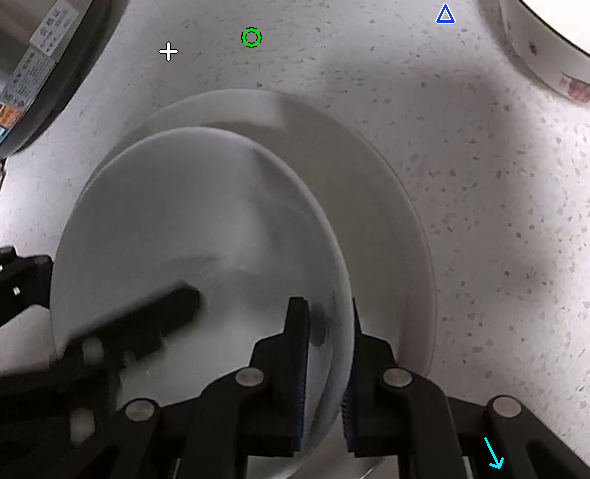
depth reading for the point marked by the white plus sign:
10.0 inches
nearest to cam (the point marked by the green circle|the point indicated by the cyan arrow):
the point indicated by the cyan arrow
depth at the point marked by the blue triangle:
7.4 inches
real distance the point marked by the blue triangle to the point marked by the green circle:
5.5 inches
